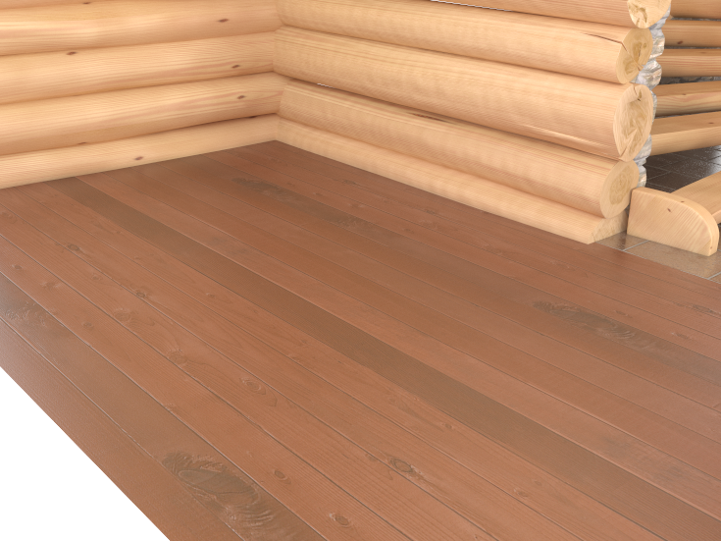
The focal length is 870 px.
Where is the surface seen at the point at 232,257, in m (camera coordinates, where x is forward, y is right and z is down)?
(4.67, -0.68, -0.07)

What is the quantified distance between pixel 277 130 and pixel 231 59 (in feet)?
2.26

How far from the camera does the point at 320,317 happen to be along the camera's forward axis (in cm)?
399

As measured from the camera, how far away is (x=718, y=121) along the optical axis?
5727 mm

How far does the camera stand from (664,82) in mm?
7267

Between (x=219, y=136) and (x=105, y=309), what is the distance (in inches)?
114

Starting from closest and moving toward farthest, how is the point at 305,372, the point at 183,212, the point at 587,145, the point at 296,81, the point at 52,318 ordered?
the point at 305,372 → the point at 52,318 → the point at 587,145 → the point at 183,212 → the point at 296,81

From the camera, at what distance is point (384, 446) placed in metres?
3.03

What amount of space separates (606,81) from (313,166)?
93.3 inches

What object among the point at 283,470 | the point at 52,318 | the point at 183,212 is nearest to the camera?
the point at 283,470

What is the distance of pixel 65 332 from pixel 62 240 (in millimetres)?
1199

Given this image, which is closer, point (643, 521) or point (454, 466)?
point (643, 521)

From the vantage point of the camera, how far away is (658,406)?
3255mm

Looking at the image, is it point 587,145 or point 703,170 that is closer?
point 587,145

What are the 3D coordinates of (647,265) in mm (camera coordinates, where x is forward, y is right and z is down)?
(4563, 1528, -26)

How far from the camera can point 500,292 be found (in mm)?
4248

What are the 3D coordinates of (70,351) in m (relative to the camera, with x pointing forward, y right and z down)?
(3.69, -1.21, 0.34)

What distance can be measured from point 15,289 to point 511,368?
243cm

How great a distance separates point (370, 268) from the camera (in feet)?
14.9

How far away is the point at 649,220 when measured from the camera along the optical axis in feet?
16.0

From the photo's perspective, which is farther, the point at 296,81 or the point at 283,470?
the point at 296,81

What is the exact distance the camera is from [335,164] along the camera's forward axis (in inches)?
250

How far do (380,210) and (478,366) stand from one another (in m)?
2.02
